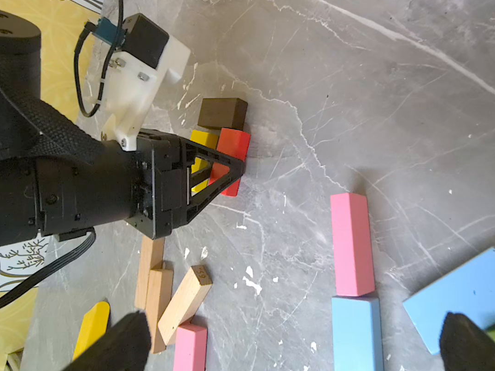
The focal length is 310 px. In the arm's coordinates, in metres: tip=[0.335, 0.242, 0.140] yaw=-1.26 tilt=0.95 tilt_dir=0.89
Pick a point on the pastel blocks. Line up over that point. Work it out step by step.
Pastel blocks: at (468, 295)
Where the gripper would land: (409, 293)
Error right in the image ≈ 0.032 m
Error up in the image ≈ 0.001 m
Image right, in the arm's axes = (cos(yaw), sin(yaw)) = (cos(-1.26), sin(-1.26)) = (0.306, -0.952)
Image up, in the arm's axes = (-sin(yaw), cos(yaw)) = (0.952, 0.306)
Move = error right · image right + error up · image up = 0.032 · (0.306, -0.952) + 0.001 · (0.952, 0.306) = (0.011, -0.030) m
New position = tip + move = (0.335, 0.242) + (0.011, -0.030) = (0.346, 0.212) m
Length of the move = √(0.011² + (-0.030)²) = 0.032 m
Lined up before moving (within 0.02 m)? 0.032 ≥ 0.02, so no
